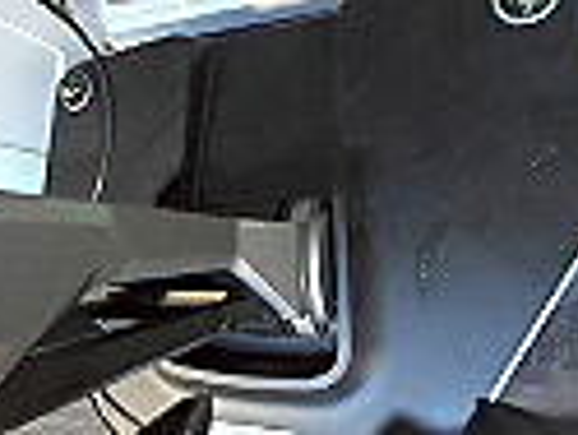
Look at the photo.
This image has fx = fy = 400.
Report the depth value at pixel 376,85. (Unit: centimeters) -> Roughly 43.4 cm from the viewpoint.
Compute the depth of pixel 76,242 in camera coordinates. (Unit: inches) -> Maybe 5.5 in.
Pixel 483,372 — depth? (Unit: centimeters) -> The camera is 35.8 cm from pixel 483,372.
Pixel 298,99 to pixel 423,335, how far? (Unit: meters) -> About 0.303 m apart.
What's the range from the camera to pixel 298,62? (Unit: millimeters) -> That's 514 mm.
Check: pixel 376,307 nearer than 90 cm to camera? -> Yes.
